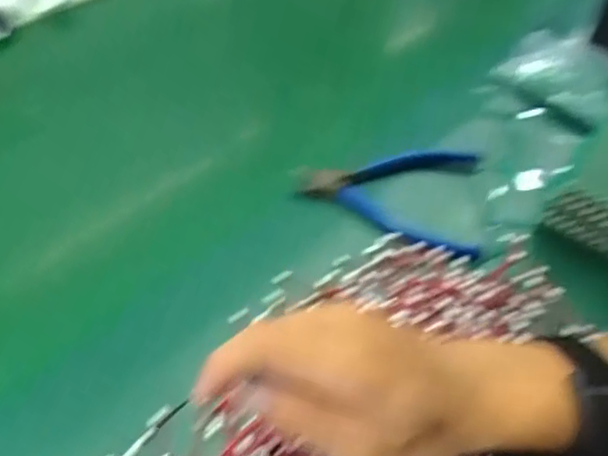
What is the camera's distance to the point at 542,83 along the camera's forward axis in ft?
1.903

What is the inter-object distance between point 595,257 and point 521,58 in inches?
9.83

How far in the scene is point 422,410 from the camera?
0.244m

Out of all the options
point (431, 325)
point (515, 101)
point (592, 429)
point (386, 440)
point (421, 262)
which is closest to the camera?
point (386, 440)

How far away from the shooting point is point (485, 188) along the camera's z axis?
1.544ft

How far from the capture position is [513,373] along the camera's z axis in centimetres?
27.5

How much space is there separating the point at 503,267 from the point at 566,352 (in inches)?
4.68

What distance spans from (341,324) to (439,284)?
16.3 centimetres

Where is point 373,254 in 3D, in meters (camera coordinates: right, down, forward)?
(0.048, 0.018, 0.418)

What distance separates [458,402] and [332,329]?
65 mm

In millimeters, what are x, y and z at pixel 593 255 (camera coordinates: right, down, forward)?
(197, 19, 418)

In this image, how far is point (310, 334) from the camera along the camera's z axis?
24.4cm

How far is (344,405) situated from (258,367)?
3.7 cm

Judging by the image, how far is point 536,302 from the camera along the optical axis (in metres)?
0.391

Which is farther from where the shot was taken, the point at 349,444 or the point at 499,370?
the point at 499,370

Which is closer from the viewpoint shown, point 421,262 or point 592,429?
point 592,429

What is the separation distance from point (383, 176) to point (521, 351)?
209 millimetres

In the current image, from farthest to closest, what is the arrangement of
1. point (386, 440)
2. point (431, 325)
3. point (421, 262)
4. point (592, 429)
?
point (421, 262)
point (431, 325)
point (592, 429)
point (386, 440)

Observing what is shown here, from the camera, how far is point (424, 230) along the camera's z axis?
447 mm

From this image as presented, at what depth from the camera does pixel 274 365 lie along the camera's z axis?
0.790ft

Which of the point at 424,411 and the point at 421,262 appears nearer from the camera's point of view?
the point at 424,411

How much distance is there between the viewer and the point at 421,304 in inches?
14.85

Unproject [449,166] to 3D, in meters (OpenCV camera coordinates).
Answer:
(0.117, -0.049, 0.488)
